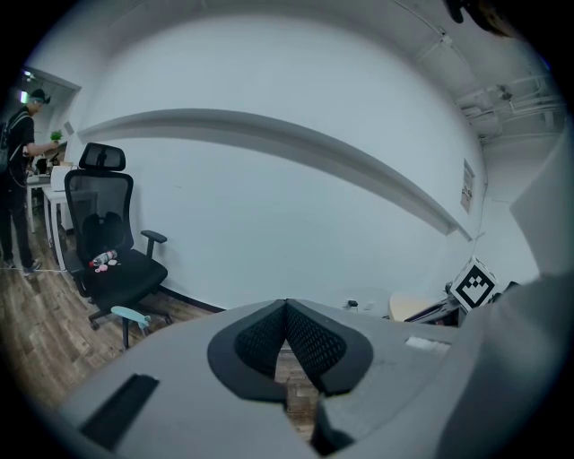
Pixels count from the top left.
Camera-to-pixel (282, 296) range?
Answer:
101.0 centimeters.
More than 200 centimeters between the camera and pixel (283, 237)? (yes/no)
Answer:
No.
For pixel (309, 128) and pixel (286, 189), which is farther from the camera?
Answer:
Pixel (286, 189).
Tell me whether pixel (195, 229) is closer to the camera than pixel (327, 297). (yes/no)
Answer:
Yes.
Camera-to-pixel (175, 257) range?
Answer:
90.4 centimeters.
